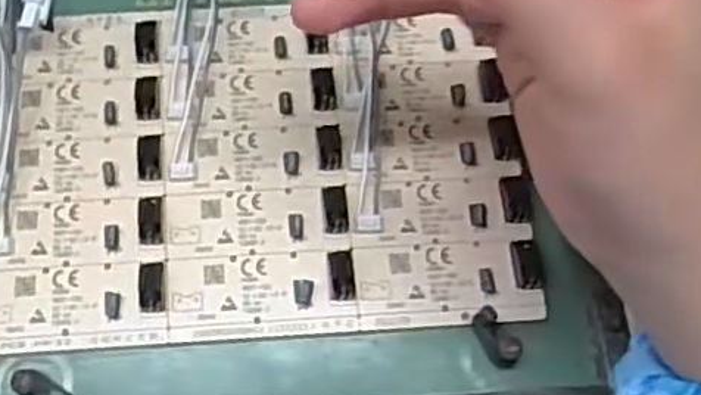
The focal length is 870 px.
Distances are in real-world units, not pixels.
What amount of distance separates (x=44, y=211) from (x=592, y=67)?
19.6cm

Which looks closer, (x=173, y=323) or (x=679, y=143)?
(x=679, y=143)

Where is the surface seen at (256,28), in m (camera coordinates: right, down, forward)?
(-0.036, -0.066, 0.338)

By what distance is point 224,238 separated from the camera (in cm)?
30.8

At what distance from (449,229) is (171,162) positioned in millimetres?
104

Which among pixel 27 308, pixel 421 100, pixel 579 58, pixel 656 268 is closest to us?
pixel 579 58

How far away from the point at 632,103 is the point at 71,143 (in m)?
0.201

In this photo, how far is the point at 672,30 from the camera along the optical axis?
8.11 inches

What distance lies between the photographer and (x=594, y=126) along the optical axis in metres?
0.209

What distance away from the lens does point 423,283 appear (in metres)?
0.310

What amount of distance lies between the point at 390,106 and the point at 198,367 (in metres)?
0.120

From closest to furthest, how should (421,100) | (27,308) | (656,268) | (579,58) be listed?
(579,58)
(656,268)
(27,308)
(421,100)

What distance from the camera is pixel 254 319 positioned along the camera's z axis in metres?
0.299

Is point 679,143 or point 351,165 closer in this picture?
point 679,143

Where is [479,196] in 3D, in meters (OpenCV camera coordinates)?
(0.046, 0.000, 0.323)

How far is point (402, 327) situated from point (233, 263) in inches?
2.48

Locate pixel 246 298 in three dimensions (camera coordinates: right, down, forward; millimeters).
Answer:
(-36, 35, 301)

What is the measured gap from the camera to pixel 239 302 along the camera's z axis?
30.1 centimetres

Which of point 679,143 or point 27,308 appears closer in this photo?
point 679,143

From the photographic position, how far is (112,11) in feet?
1.108

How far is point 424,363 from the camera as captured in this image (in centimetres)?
30.2

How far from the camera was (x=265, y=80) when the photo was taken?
332 mm

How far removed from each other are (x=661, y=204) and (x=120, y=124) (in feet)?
0.627
